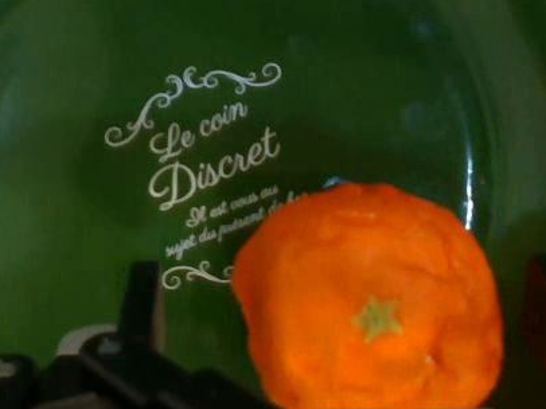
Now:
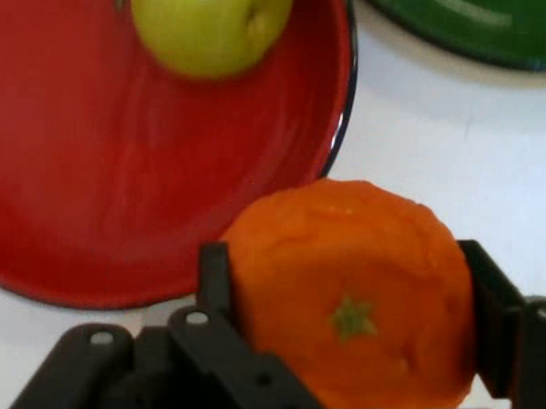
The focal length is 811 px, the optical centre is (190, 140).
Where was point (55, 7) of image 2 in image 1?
out of view
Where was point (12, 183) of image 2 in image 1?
out of view
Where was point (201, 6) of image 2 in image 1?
out of view
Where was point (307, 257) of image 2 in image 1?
moved
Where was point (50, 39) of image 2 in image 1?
out of view
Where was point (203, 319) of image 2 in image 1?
on the gripper
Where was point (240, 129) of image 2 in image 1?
out of view
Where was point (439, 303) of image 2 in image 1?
moved
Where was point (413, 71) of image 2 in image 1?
out of view
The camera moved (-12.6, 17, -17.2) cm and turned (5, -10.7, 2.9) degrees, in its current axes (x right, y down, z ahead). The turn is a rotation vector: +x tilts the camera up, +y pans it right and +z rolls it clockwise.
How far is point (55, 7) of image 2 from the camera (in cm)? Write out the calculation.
In image 1: out of view, so can't triangulate
Estimated depth ≈ 44.7 cm
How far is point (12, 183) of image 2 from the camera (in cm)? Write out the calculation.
In image 1: out of view, so can't triangulate
Estimated depth ≈ 43.5 cm
